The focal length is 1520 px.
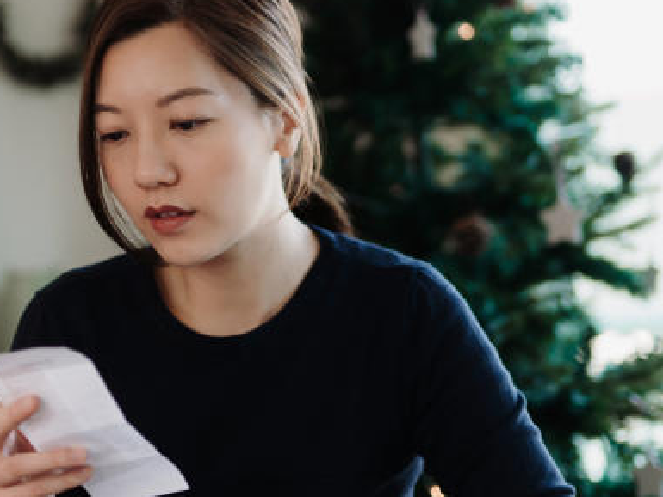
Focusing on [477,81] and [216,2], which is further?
[477,81]

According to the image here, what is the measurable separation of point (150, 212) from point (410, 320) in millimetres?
320

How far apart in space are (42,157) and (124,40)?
7.37ft

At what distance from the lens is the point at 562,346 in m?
2.76

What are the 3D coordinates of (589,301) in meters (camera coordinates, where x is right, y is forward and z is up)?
(0.50, 2.95, -0.10)

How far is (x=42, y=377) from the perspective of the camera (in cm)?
118

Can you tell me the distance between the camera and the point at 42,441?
4.04 feet

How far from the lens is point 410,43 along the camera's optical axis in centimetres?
274

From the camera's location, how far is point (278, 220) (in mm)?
1661

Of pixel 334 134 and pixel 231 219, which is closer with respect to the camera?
pixel 231 219

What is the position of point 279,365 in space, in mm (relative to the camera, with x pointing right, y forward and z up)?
(-54, 1602, -123)

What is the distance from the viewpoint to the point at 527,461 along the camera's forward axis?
1540 millimetres

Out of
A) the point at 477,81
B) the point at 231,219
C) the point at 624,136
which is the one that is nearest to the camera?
the point at 231,219

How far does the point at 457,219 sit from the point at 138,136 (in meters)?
1.31

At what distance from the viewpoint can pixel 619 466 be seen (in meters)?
2.80

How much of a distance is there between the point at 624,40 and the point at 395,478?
230 centimetres

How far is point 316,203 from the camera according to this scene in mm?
1829

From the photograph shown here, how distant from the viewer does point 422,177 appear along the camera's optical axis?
2.76 m

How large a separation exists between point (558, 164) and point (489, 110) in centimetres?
17

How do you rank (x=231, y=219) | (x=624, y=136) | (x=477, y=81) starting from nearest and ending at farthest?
(x=231, y=219)
(x=477, y=81)
(x=624, y=136)

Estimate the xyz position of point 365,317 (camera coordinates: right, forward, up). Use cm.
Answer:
(4, 164, -7)

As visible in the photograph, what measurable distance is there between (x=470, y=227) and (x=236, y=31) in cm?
114

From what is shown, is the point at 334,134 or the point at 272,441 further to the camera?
the point at 334,134
